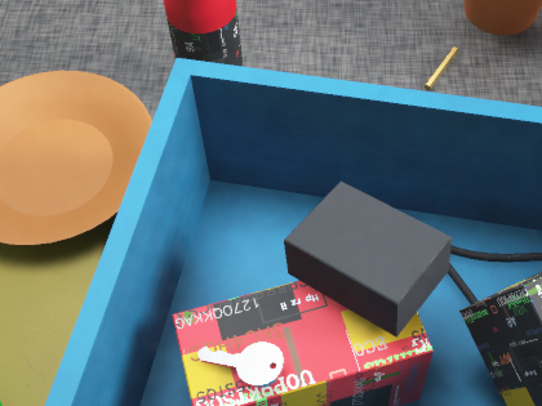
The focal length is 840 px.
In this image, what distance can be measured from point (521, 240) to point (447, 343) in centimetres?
9.8

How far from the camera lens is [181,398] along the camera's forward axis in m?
0.534

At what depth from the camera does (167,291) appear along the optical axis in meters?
0.555

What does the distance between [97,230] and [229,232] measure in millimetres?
96

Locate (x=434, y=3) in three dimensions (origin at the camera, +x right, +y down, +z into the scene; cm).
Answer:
(14.3, -17.5, 72.2)

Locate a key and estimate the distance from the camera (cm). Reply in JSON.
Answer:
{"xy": [249, 362], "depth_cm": 45.4}

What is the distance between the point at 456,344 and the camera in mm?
544

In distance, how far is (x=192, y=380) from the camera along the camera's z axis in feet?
1.506

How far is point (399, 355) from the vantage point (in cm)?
46.1

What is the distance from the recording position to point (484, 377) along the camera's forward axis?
531mm

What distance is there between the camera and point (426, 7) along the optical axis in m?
0.720

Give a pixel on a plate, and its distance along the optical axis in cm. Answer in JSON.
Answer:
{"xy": [41, 157], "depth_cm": 64.3}

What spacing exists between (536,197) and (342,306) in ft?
0.558

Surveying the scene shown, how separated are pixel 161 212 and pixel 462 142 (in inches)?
7.61

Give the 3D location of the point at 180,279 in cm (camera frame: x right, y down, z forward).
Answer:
(-6.3, 5.2, 58.1)

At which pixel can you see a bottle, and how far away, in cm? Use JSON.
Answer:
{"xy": [200, 3], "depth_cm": 57.8}

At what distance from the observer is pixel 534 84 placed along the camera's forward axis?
0.666 m
